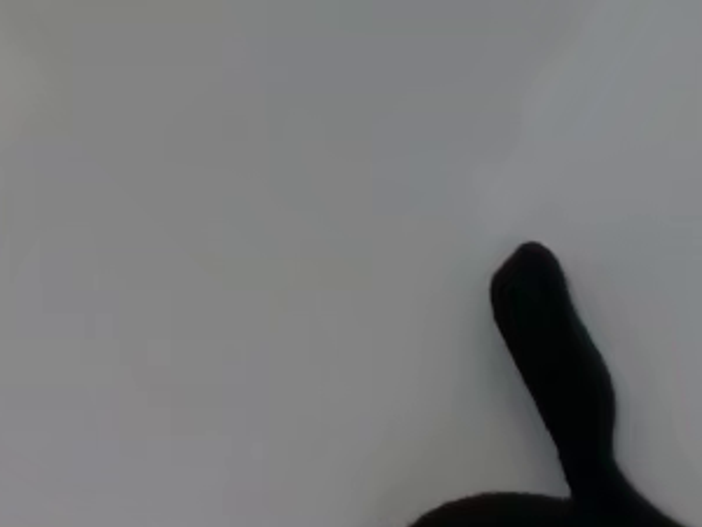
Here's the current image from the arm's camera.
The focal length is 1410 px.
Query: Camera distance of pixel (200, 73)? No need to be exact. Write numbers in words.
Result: twenty-five centimetres
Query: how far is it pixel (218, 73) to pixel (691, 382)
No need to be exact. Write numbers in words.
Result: ten centimetres
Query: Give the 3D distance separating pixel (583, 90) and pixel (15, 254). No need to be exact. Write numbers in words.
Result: ten centimetres
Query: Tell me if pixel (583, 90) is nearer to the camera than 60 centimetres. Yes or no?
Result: yes
